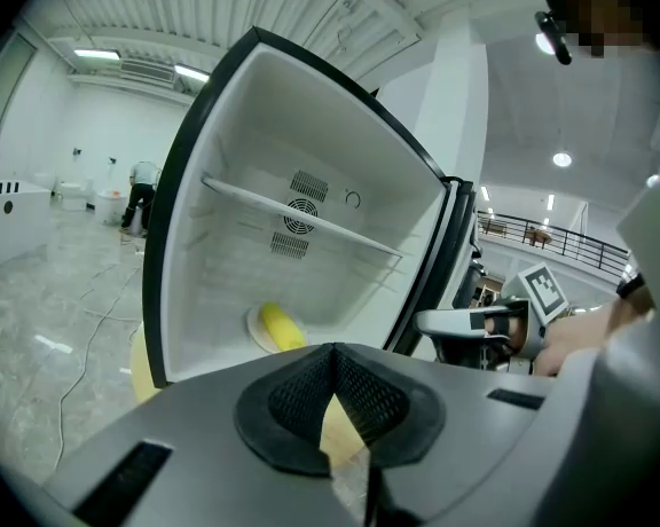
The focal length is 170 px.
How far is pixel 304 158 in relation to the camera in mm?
350

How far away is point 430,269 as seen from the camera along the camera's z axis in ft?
1.019

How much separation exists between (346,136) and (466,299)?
1985 mm

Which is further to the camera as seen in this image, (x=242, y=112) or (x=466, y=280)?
(x=466, y=280)

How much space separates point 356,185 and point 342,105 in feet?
0.847

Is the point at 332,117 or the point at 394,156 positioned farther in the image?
the point at 394,156

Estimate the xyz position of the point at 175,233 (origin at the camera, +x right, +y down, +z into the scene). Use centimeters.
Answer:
(-14.5, -2.8, 13.0)

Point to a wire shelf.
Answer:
(295, 214)

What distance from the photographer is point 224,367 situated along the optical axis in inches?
8.58

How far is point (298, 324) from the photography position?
0.423 meters

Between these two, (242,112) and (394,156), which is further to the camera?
(394,156)

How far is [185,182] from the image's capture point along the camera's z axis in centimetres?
11.9

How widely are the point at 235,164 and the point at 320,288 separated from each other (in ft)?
1.178

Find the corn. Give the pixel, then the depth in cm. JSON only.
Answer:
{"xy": [281, 328], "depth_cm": 32.5}

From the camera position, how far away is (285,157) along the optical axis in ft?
1.087

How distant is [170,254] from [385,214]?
416 mm

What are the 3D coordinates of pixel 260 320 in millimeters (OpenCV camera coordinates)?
(-156, 128, 364)

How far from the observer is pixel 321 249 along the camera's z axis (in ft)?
1.454

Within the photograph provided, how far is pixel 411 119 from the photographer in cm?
52.6
